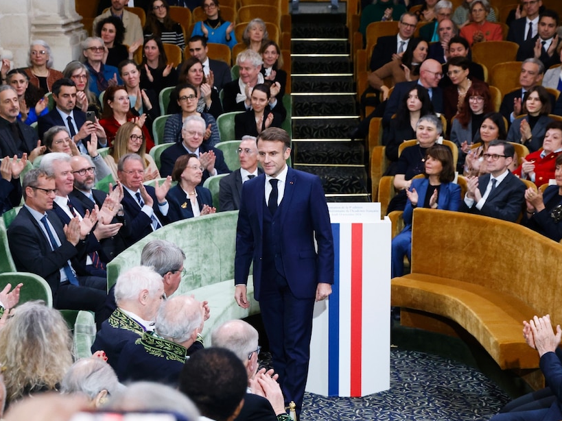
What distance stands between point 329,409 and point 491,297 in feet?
3.83

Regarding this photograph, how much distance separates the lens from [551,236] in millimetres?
5378

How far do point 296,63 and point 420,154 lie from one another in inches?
154

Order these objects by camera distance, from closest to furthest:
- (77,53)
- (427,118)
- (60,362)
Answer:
1. (60,362)
2. (427,118)
3. (77,53)

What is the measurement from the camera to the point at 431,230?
5576 mm

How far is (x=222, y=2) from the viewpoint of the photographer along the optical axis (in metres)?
10.8

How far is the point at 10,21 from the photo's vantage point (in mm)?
8315

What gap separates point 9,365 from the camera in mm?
2959

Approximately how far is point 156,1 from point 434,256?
4.64 m

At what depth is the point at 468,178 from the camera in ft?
19.9

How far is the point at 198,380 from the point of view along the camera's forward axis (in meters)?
2.36

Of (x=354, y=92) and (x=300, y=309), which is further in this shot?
(x=354, y=92)

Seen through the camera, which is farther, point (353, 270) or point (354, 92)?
point (354, 92)

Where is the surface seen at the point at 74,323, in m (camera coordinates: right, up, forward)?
(-1.03, -0.57, 4.74)

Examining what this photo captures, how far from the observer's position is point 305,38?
1105 cm

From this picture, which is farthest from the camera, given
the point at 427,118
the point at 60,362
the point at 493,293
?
the point at 427,118

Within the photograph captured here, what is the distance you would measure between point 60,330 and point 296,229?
1666 mm

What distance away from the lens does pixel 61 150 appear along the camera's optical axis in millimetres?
5887

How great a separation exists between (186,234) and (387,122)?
285 cm

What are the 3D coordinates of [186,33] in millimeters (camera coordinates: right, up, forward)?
(-982, 1840, 9792)

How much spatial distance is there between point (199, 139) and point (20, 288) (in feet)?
7.28

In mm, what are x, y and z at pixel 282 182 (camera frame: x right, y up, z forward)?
(7, 133, 4512)
